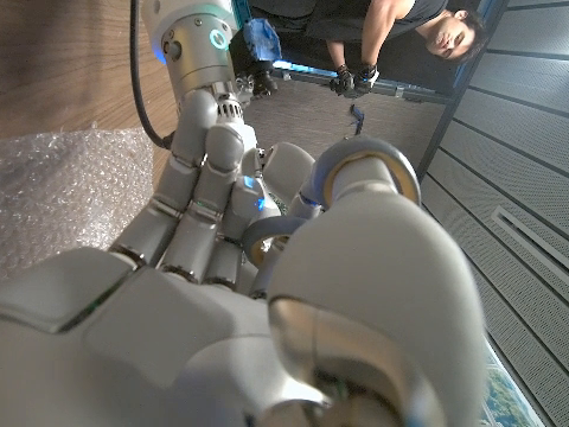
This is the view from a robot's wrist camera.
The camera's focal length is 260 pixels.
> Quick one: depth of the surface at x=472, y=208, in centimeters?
175.9 cm
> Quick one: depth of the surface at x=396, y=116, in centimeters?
201.9 cm
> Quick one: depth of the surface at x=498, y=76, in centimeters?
172.3 cm
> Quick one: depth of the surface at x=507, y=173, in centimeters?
157.0 cm
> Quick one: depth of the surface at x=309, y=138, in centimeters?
207.1 cm
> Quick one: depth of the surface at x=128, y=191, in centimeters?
32.1 cm
